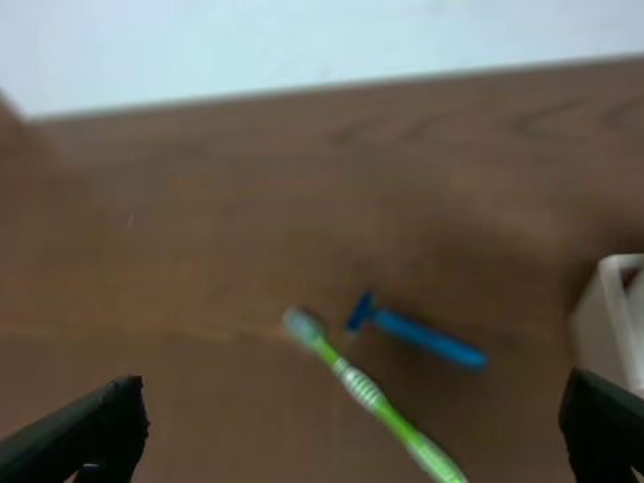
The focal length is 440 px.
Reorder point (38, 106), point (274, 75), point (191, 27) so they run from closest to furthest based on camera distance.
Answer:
1. point (191, 27)
2. point (274, 75)
3. point (38, 106)

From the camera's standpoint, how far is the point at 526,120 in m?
0.460

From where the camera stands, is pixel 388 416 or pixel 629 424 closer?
pixel 629 424

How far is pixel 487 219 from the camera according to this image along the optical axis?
40.3cm

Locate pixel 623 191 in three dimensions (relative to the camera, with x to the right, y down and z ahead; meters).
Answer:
(0.278, -0.047, 0.385)

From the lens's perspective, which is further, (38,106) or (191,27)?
(38,106)

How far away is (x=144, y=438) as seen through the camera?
0.325 ft

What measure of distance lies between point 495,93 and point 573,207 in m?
0.180

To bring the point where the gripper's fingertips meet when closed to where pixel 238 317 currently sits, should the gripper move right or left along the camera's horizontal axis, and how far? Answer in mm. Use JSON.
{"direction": "left", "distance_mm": 82}

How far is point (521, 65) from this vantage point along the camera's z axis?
50.3 cm

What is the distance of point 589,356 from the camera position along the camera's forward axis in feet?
0.970

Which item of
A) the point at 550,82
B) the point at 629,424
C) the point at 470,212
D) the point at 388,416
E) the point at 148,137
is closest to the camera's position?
the point at 629,424

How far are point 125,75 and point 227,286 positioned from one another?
36.6cm

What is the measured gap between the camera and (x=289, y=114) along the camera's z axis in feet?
1.845

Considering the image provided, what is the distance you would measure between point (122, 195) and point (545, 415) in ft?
1.668

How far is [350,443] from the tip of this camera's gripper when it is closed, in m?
0.256

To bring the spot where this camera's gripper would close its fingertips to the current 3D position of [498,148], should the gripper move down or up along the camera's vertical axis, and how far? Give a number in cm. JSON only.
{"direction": "up", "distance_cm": 13.2}

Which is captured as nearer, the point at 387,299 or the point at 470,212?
the point at 387,299

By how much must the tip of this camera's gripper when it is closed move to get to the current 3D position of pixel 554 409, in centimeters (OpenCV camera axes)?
(16.2, 8.7, 20.6)

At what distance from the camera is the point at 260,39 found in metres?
0.528

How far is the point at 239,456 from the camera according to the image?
0.337 meters

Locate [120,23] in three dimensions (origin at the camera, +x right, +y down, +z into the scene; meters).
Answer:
(-0.243, -0.264, 0.536)

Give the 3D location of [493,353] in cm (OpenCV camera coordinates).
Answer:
(13.4, 8.8, 33.4)

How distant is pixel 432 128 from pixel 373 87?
0.111m

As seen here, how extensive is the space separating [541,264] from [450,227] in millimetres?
87

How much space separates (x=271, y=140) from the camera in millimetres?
541

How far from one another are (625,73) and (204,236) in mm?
500
